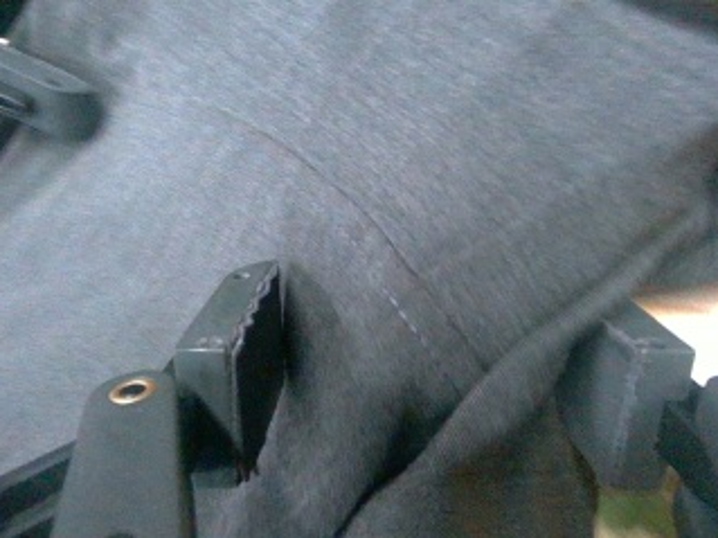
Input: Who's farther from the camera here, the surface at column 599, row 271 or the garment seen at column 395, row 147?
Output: garment seen at column 395, row 147
